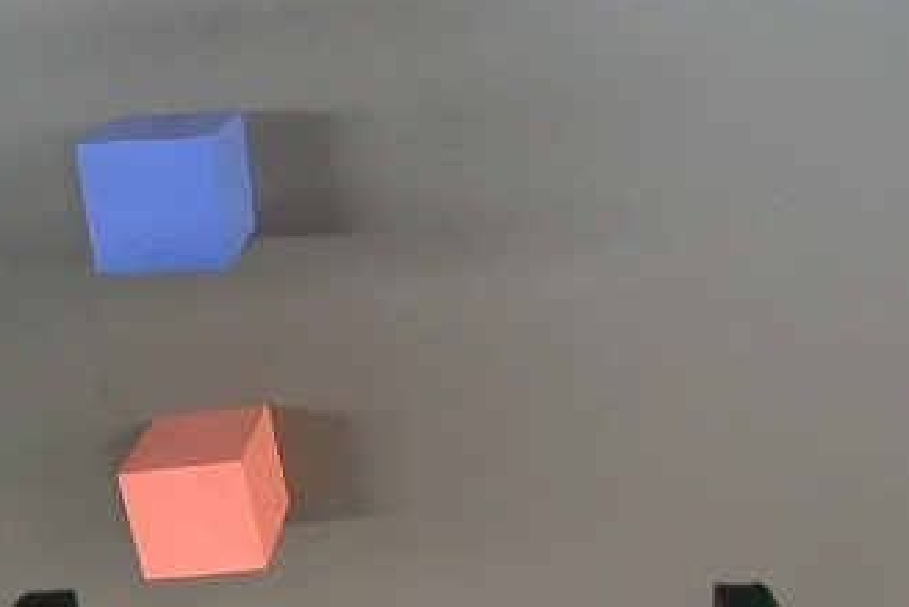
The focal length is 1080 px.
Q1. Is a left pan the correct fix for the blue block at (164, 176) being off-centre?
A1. Yes.

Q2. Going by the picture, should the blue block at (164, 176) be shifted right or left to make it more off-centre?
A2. Left.

